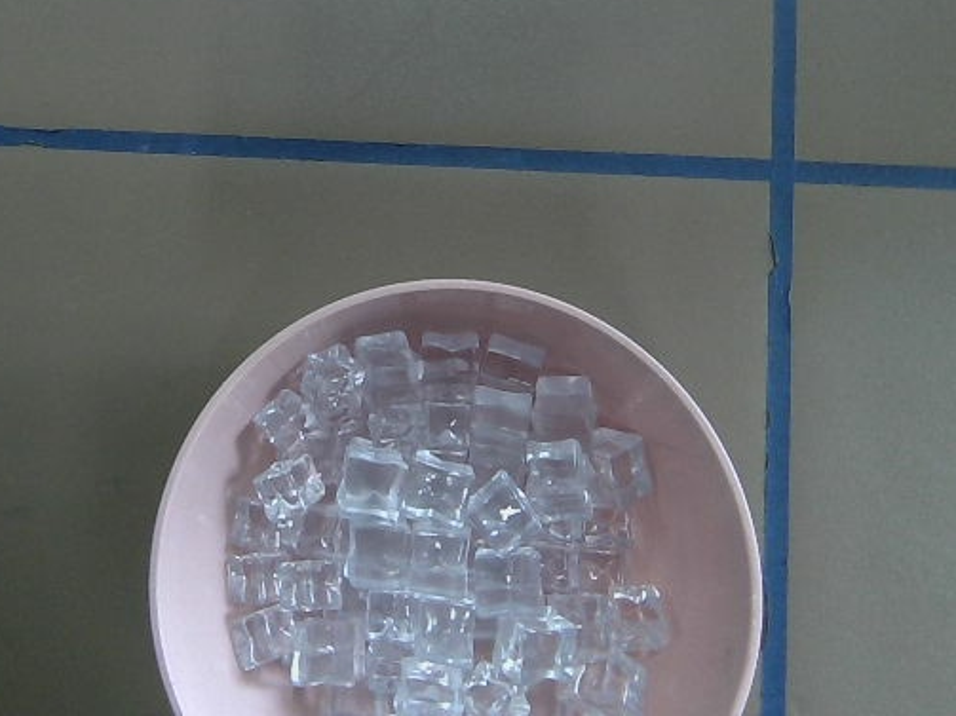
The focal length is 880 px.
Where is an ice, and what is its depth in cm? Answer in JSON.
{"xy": [327, 644], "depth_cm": 33.6}
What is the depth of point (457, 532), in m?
0.337
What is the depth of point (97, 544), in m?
0.396
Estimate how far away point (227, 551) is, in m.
0.346
